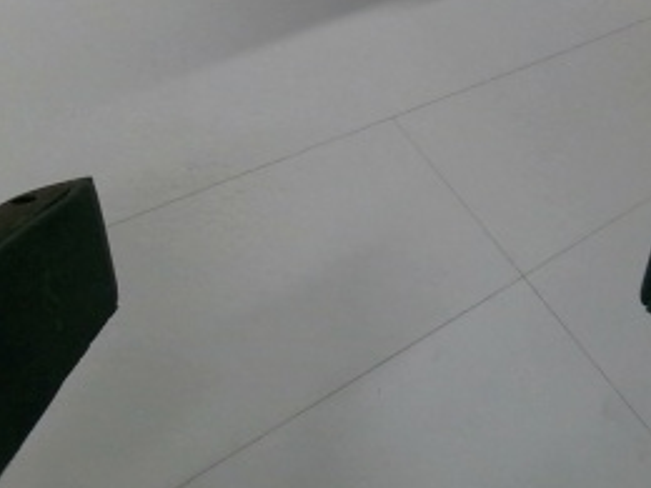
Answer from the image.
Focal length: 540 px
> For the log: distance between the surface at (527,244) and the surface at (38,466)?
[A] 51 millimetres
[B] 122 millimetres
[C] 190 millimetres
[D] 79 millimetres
[C]
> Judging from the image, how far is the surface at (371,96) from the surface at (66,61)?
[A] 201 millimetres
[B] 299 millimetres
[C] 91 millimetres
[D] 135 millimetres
[D]
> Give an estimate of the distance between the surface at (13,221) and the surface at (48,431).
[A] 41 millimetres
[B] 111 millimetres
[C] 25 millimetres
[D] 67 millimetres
[B]
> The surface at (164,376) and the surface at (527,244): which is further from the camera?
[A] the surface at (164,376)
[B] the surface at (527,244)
[B]
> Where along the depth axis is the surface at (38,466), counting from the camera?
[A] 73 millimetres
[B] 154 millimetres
[B]
